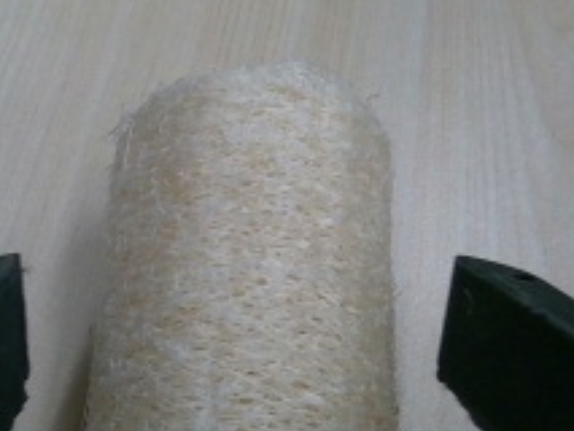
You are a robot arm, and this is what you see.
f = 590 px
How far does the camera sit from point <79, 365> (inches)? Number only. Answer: 4.5
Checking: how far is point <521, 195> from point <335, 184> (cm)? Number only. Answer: 7.9
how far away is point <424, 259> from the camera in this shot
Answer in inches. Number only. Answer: 5.5
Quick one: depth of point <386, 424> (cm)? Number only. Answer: 8.4
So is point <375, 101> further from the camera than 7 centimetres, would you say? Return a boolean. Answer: true
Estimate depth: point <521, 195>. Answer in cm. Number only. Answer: 15.1
